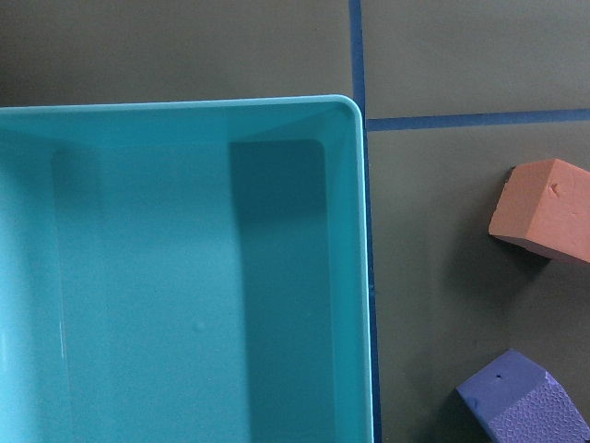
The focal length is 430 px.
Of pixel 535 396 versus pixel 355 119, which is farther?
pixel 535 396

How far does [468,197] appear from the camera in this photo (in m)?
0.361

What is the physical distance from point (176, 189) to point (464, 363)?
0.284 m

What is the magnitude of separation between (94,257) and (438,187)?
11.39 inches

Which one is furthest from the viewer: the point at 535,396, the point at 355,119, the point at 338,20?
the point at 338,20

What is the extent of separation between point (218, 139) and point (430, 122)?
17.5 centimetres

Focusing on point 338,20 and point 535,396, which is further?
point 338,20

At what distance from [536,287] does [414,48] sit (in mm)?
227

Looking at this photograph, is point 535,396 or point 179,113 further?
point 535,396

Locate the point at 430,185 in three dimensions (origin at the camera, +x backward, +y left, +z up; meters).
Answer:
(-0.359, -0.113, 0.033)

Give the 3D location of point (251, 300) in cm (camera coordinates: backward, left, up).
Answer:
(-35.7, 3.7, -6.3)

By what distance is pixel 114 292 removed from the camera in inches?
13.85

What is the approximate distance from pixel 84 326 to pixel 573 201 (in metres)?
0.388

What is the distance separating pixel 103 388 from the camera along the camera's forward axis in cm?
35.6

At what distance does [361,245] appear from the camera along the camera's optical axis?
0.257 m

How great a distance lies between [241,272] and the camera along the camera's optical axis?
355 millimetres

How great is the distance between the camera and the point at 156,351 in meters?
0.356

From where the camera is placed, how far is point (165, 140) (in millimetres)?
336

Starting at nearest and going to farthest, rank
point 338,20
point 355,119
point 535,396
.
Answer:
point 355,119, point 535,396, point 338,20

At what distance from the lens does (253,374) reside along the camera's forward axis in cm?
36.0

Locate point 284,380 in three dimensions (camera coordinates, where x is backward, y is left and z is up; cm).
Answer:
(-36.1, 0.9, -13.2)

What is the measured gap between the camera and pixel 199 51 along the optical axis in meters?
0.347

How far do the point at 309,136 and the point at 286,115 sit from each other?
6.8 cm
